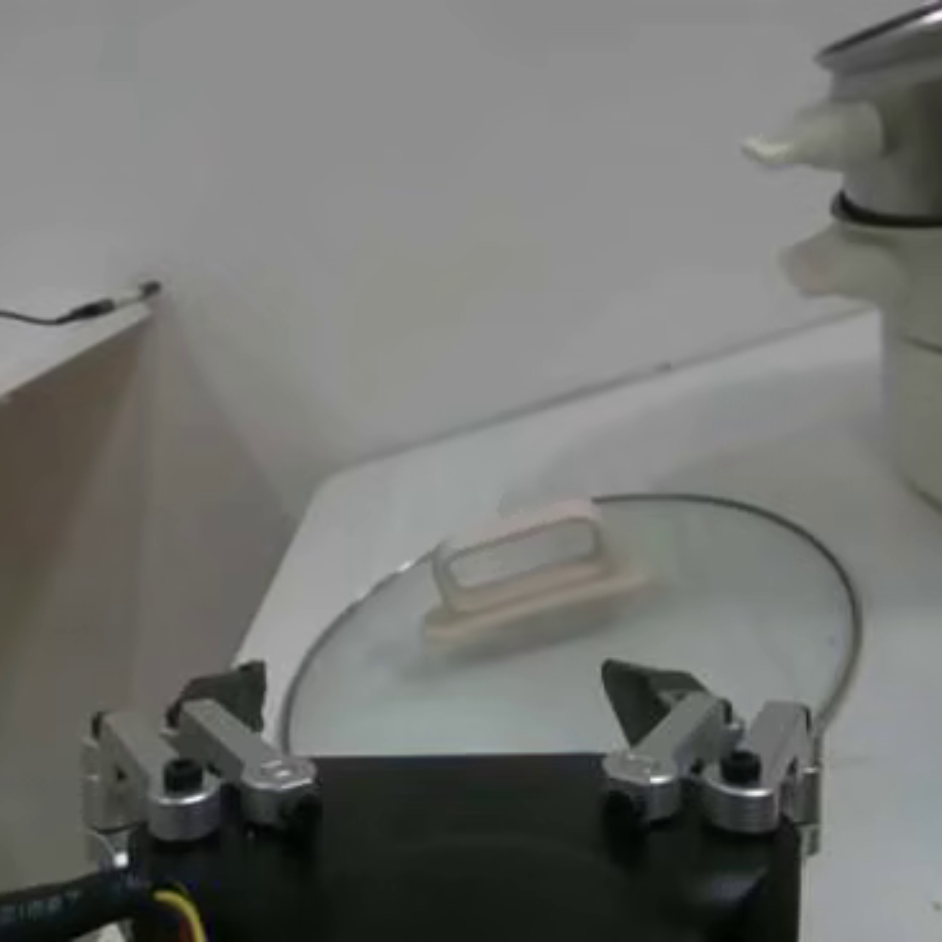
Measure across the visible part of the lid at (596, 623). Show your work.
Physical span ≈ 28.6 cm
Opposite edges: (313, 647), (856, 602)
Span in the image = sqrt((856 - 313)^2 + (647 - 602)^2) = 545 px
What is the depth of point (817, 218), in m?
0.67
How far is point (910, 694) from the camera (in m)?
0.31
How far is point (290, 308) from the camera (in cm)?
75.4
